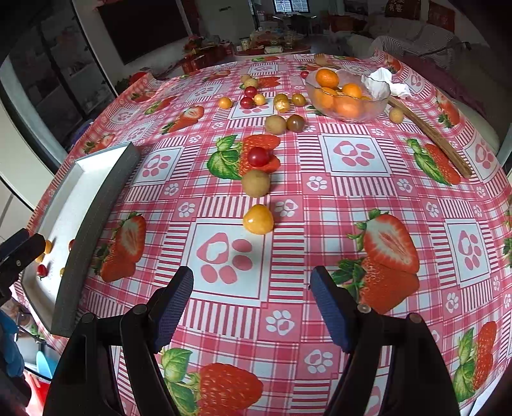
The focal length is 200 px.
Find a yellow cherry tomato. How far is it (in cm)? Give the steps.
Position in the image: (258, 219)
Edges: (246, 229), (271, 212)
Size in pixels = √((271 - 246)² + (229 - 212)²) = 30 px
Real size ≈ 2.3 cm
Distance = focal length · real size / size in pixels = 200 · 2.3 / 30 = 15.3 cm
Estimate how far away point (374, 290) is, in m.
0.116
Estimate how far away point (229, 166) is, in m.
0.209
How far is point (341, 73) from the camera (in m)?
0.224
